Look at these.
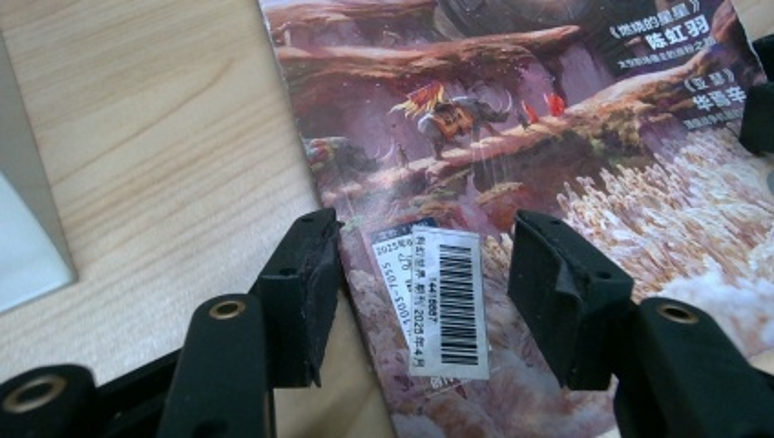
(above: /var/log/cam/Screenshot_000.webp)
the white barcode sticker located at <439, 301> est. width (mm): 17
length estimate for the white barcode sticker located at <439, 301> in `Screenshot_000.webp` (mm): 37
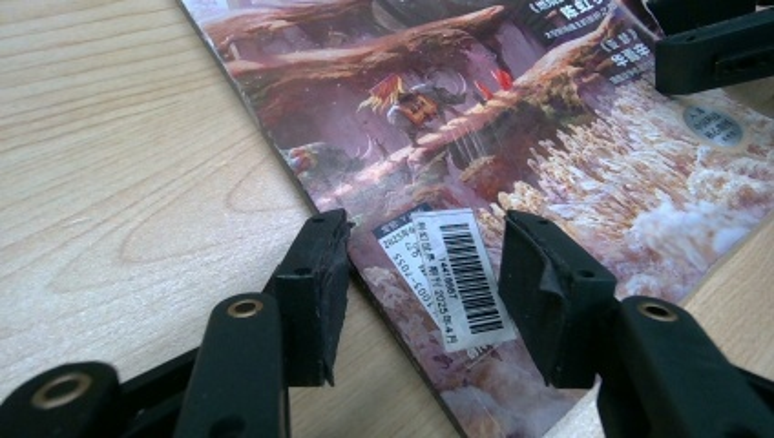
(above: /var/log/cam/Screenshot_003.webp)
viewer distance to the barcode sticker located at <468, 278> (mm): 98
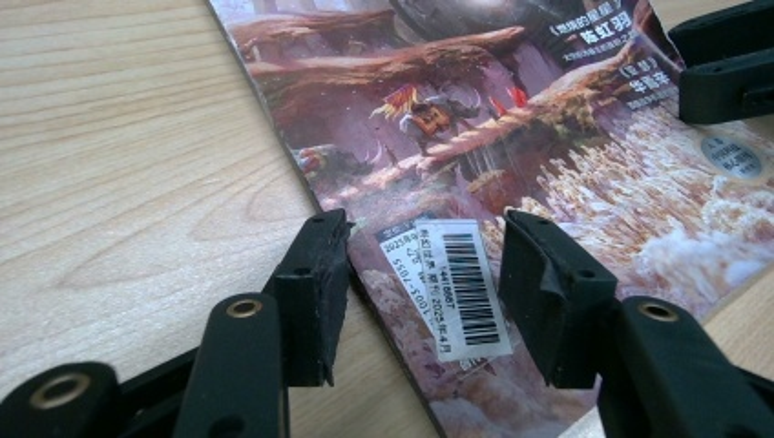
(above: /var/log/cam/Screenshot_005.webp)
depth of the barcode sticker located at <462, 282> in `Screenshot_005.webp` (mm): 97
